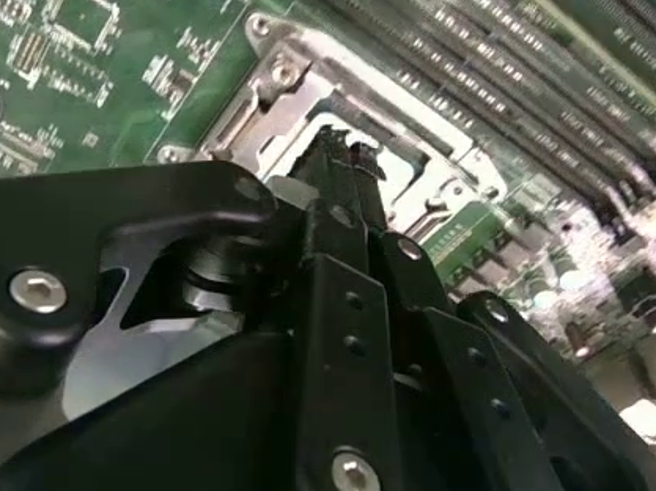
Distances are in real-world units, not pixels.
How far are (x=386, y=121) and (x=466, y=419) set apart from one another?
0.420 feet

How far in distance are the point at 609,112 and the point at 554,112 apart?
0.053 feet

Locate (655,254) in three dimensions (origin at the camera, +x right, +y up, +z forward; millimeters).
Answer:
(117, -3, 229)

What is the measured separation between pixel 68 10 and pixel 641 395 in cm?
23.6

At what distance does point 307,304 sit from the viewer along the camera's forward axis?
3.49 inches

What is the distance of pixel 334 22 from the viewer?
0.178 m

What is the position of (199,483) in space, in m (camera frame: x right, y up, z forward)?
(-0.013, -0.024, 0.063)

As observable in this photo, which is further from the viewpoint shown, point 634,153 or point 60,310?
point 634,153

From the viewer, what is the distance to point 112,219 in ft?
0.280

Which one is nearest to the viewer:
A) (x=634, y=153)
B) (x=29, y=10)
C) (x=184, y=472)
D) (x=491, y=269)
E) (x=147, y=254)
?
(x=184, y=472)

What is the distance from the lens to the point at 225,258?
10.7 cm

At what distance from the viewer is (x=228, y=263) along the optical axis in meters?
0.107

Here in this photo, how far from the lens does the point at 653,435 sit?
244 millimetres

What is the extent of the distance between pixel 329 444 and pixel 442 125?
14.8 centimetres

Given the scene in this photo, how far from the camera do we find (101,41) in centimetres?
18.4

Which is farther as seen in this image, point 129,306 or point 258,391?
point 129,306

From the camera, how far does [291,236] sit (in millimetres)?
117

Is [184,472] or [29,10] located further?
[29,10]

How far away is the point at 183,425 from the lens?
6.8 cm

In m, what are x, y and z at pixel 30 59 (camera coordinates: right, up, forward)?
(-0.094, 0.059, 0.188)

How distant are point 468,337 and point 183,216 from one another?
0.048 metres

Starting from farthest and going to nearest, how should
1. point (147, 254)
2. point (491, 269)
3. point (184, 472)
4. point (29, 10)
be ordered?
point (491, 269) → point (29, 10) → point (147, 254) → point (184, 472)
